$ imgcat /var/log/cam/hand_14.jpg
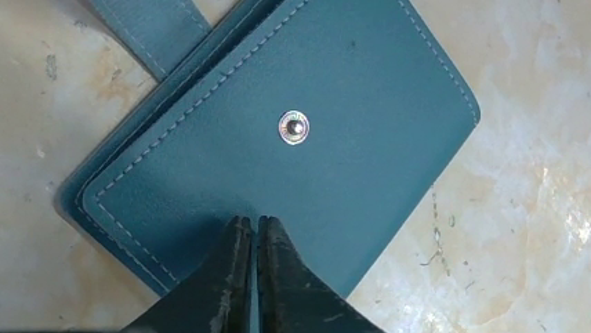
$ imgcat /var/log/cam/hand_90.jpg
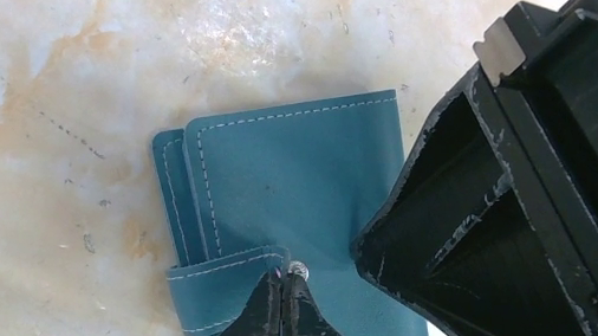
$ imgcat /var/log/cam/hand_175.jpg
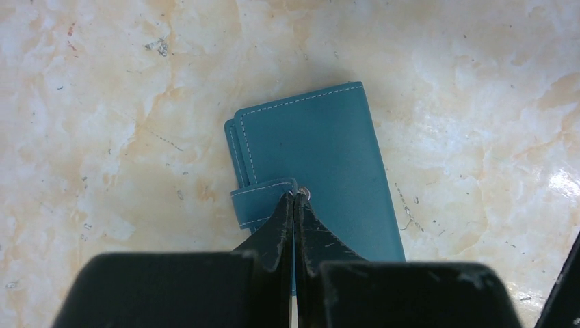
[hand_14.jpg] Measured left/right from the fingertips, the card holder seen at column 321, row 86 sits 2 centimeters to the right.
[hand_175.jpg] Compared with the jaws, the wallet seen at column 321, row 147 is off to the right.
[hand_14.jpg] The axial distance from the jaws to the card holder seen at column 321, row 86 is 4 centimeters.
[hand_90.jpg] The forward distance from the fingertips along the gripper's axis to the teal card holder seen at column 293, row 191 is 3 centimeters.
